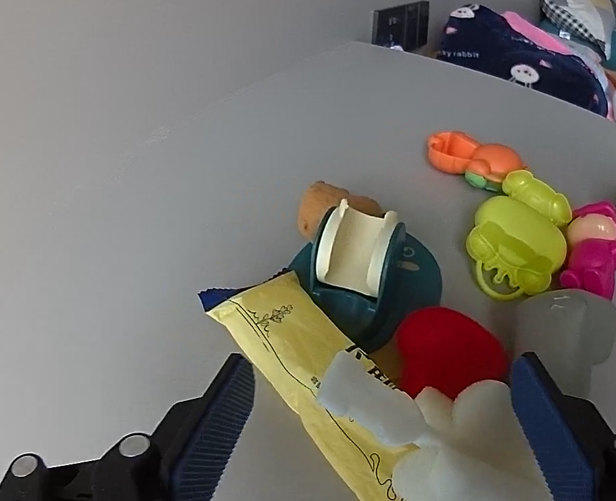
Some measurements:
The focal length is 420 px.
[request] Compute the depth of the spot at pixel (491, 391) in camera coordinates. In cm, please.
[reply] 10.7
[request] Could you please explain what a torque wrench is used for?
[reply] A torque wrench is used to tighten bolts or nuts to a specific torque.
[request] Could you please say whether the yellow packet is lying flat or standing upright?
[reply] Lying flat
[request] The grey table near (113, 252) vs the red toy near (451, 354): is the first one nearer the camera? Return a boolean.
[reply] False
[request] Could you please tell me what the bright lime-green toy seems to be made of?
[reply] Shiny plastic
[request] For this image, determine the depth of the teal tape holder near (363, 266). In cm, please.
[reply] 16.5
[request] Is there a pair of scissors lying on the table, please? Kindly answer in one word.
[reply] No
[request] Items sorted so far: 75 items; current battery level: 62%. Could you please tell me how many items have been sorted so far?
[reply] 75 items
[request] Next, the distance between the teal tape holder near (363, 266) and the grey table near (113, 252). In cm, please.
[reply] 15.8
